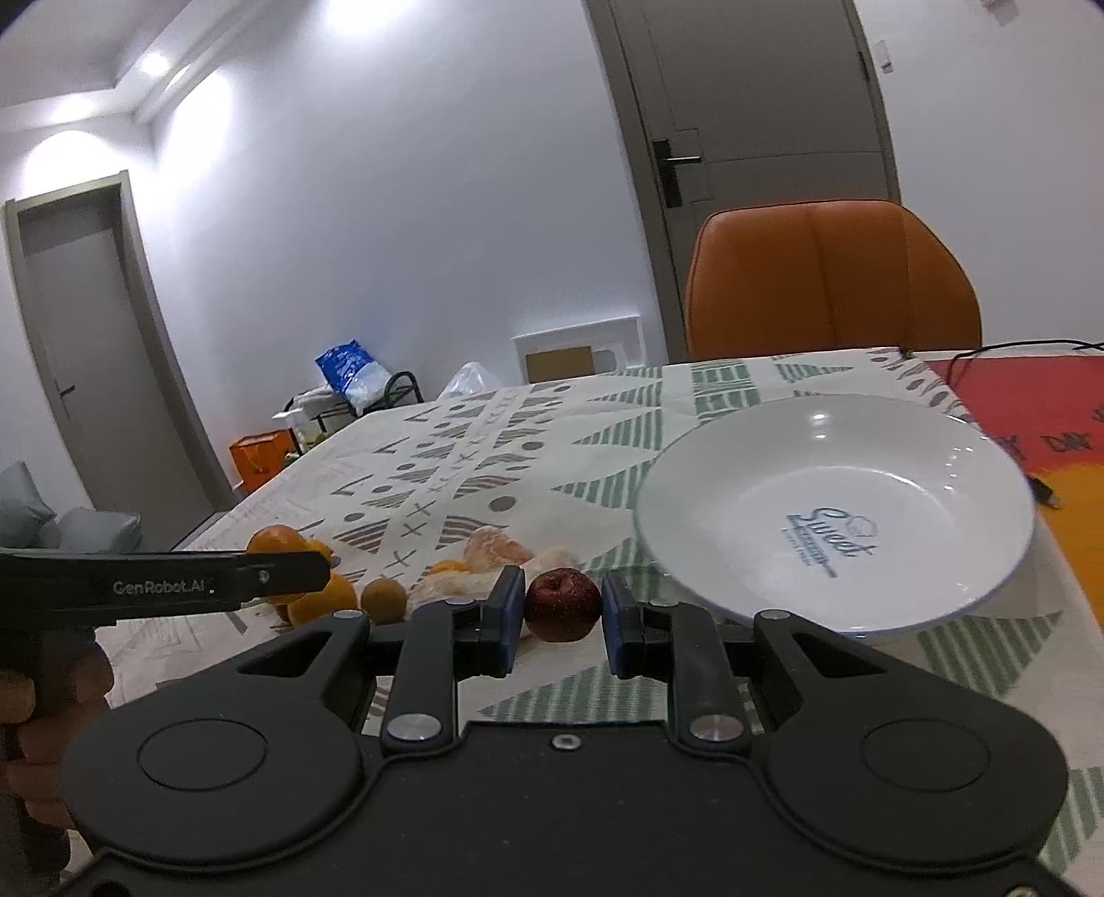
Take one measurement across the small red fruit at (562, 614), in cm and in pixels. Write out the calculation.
Actual size ≈ 1.8 cm
Edges: (562, 568), (562, 642)
Apparent size = 642 - 568 = 74 px
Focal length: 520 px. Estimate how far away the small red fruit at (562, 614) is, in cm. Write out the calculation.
Depth = focal length * actual size / apparent size = 520 * 1.8 / 74 = 12.6 cm
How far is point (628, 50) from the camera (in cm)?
128.1
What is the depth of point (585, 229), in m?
1.615
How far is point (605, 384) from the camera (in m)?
0.535
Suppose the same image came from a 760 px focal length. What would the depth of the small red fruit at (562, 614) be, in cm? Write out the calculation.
Depth = focal length * actual size / apparent size = 760 * 1.8 / 74 = 18.5 cm
